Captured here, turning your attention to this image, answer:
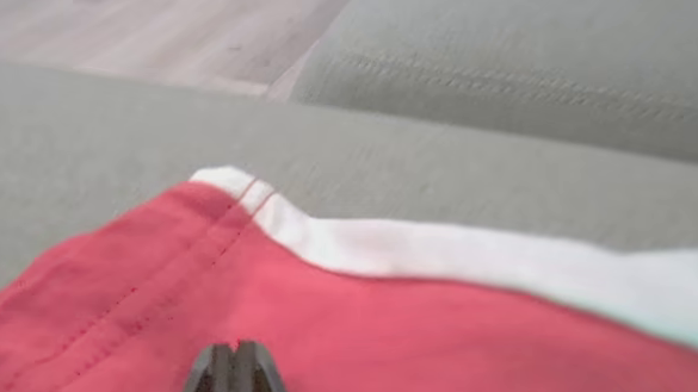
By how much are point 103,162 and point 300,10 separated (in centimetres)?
138.8

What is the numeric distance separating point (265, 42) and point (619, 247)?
1.24 m

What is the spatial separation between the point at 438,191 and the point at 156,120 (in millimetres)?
120

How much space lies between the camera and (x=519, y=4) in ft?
1.48

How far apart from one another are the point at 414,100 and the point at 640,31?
0.14 m

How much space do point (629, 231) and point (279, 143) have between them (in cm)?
12.2

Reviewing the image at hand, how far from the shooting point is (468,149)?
0.25m

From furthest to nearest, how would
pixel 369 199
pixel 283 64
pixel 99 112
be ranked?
pixel 283 64
pixel 99 112
pixel 369 199

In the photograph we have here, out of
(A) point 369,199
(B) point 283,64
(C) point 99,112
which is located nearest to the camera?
(A) point 369,199

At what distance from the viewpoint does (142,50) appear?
1309 mm

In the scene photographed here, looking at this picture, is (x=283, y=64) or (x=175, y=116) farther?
(x=283, y=64)

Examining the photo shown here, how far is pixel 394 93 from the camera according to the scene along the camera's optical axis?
428mm

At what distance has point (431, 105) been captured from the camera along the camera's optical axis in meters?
0.42

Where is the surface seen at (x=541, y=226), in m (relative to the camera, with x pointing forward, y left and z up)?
(0.197, -0.058, -0.011)

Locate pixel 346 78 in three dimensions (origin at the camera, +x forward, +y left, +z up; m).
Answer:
(0.441, 0.004, 0.080)

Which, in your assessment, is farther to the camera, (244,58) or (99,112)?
(244,58)

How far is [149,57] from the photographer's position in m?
1.27

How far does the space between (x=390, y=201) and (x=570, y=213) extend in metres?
0.06

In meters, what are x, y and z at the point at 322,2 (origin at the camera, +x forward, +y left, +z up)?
(1.578, 0.074, 0.467)

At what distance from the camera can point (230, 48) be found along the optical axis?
4.355ft

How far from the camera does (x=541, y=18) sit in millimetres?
437

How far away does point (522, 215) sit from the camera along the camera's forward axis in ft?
0.66

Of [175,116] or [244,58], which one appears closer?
[175,116]
